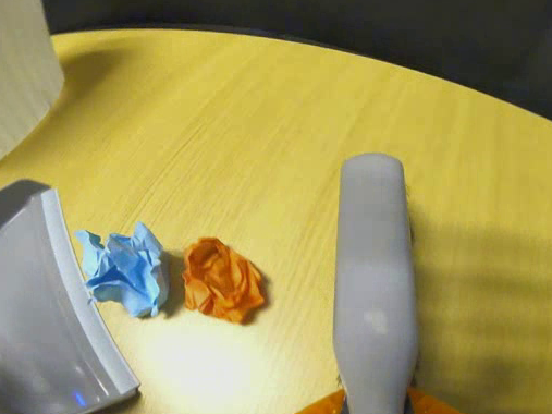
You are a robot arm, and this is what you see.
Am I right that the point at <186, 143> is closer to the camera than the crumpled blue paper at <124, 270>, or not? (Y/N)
N
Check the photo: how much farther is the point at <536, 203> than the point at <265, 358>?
It's 37 mm farther away.
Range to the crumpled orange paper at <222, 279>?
Depth: 204 mm.
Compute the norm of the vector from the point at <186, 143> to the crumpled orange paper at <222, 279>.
About 139 mm, straight-line.
